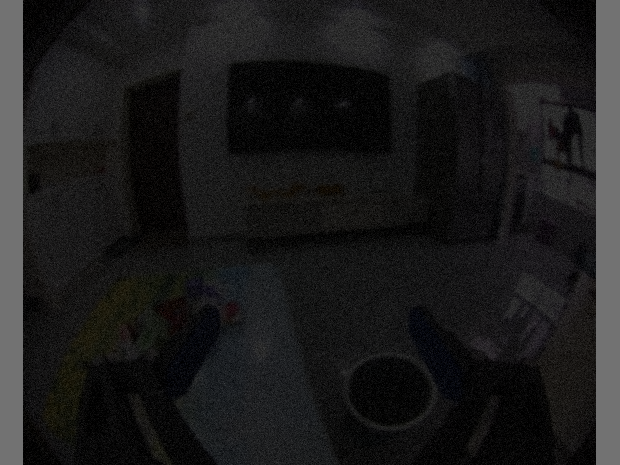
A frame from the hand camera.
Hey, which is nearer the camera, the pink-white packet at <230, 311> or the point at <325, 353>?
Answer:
The pink-white packet at <230, 311>.
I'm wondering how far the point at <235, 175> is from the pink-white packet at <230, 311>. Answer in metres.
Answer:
1.68 metres.
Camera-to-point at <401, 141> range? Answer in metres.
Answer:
2.05 metres.
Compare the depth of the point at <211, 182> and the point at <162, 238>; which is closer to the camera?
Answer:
The point at <211, 182>.
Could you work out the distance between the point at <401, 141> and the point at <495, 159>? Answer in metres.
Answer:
1.13 metres.
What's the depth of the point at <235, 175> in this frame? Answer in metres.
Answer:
1.82 metres.
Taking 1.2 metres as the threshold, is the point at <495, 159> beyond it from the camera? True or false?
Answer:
True.
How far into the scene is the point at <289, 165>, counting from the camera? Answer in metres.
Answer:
1.89 metres.
